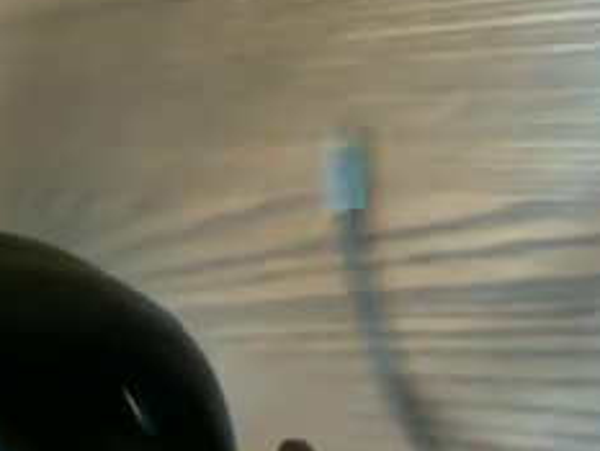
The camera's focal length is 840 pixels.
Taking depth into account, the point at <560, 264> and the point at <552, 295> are 1 centimeter apart.
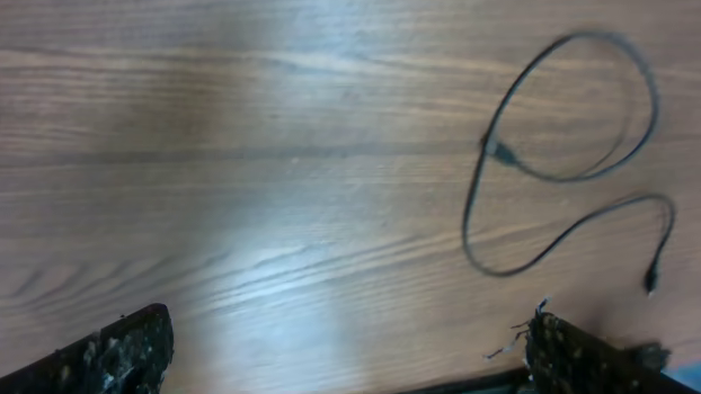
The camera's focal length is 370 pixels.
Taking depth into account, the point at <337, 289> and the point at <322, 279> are 2 centimeters apart.
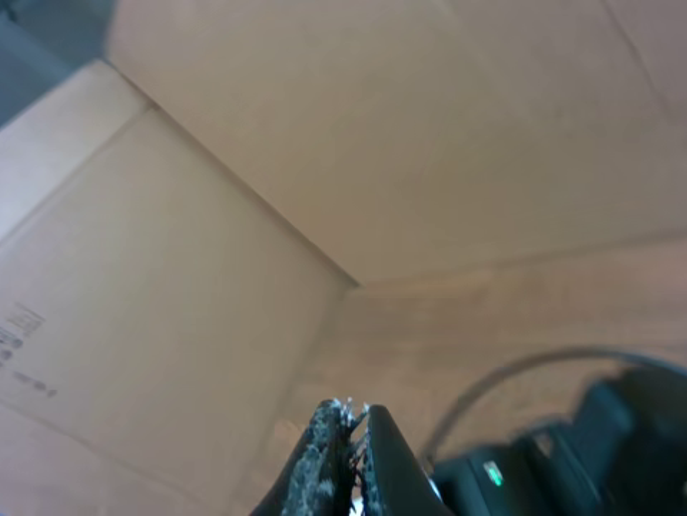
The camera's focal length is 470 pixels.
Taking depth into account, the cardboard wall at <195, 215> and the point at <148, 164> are 15 centimeters apart.
